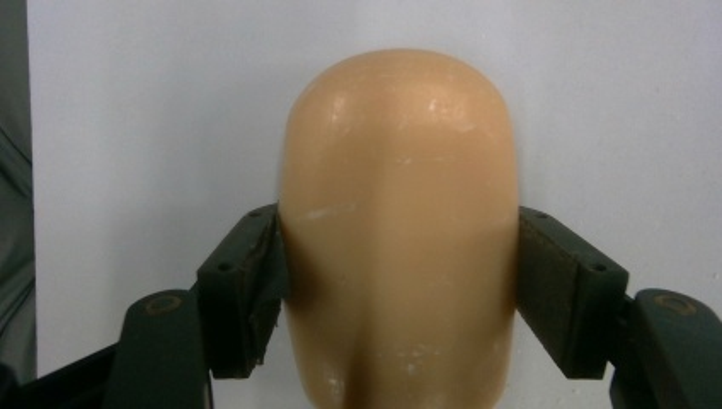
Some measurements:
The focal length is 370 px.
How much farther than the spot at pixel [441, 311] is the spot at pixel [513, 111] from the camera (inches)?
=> about 1 inch
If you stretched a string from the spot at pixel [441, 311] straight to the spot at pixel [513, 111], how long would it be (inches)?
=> about 2 inches
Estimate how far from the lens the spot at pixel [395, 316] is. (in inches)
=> about 3 inches
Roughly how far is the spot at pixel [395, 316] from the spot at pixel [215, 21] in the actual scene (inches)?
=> about 3 inches
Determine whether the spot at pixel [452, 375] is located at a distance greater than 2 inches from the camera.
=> yes
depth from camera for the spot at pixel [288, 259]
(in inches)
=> about 3 inches
